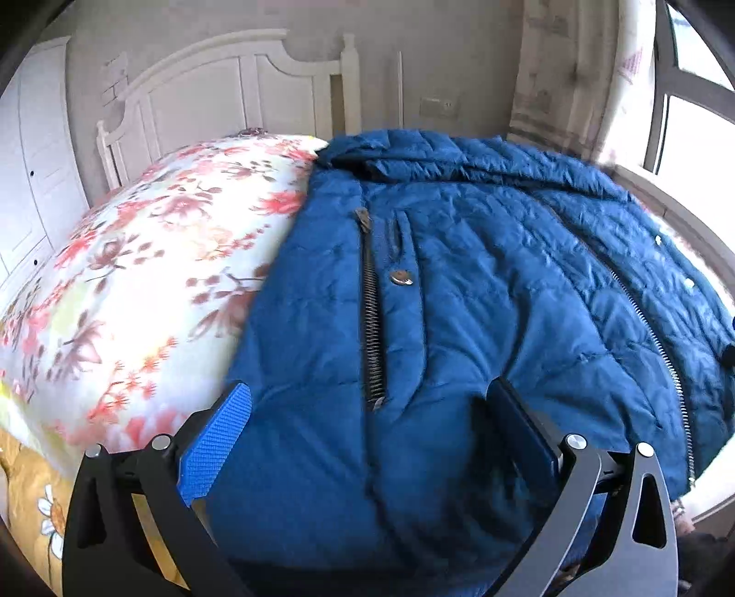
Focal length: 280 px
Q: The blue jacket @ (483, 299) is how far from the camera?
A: 14.6cm.
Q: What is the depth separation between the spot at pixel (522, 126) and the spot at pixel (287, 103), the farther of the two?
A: 16.4cm.
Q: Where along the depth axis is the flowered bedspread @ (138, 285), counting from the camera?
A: 16.8cm.
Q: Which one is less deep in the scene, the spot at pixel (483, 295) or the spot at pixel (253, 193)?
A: The spot at pixel (483, 295).
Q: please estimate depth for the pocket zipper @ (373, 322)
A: 14.6cm.
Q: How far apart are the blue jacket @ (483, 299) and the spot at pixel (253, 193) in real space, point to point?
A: 30.2cm.
